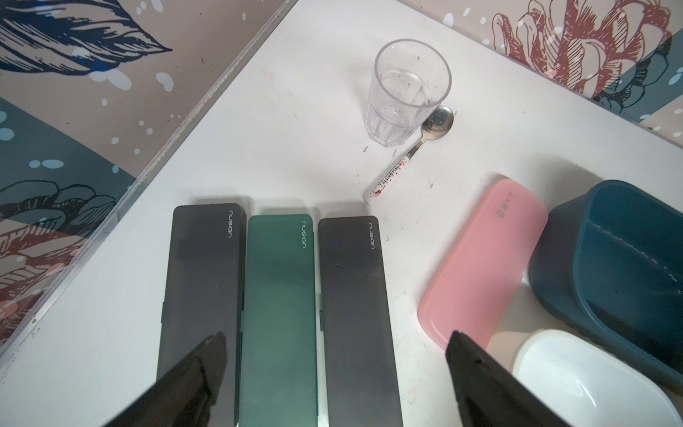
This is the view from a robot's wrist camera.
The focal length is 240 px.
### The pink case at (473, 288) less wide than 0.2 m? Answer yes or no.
Yes

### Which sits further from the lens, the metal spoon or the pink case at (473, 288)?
metal spoon

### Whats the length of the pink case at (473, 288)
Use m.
0.216

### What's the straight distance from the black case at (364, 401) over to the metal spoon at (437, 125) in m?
0.309

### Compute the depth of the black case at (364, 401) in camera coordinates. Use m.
0.221

